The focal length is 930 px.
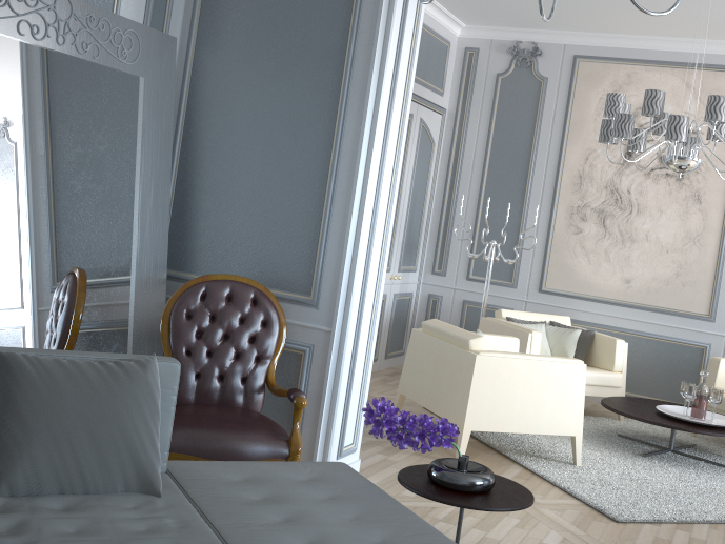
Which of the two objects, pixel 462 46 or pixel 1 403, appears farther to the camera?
pixel 462 46

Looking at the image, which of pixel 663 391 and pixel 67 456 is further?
pixel 663 391

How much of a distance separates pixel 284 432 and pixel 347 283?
0.68 metres

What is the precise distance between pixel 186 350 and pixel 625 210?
13.9ft

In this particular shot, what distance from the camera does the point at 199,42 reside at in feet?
13.5

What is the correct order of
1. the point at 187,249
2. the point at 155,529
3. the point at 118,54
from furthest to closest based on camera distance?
the point at 187,249 > the point at 118,54 > the point at 155,529

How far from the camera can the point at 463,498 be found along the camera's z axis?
8.83ft

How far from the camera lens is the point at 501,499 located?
2.73 meters

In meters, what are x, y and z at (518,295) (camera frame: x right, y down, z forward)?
(1.21, 0.18, 7.23)

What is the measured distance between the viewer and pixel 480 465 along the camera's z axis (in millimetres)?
2867

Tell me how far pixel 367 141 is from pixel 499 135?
12.1 ft

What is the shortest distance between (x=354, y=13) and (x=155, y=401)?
198 centimetres

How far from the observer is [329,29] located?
385 cm

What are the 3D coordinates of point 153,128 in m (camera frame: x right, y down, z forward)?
(-0.88, -0.60, 3.91)

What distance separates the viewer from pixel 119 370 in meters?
2.46

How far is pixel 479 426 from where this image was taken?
466 centimetres

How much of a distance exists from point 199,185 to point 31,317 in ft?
3.39

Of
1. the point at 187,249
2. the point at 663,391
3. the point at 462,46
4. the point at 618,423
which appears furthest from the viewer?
the point at 462,46

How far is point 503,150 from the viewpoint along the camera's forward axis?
23.9 feet

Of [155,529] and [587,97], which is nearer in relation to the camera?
[155,529]

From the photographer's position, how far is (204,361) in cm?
368

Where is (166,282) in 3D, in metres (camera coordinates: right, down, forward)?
(-0.87, 0.05, 4.17)

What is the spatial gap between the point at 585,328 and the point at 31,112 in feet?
14.8
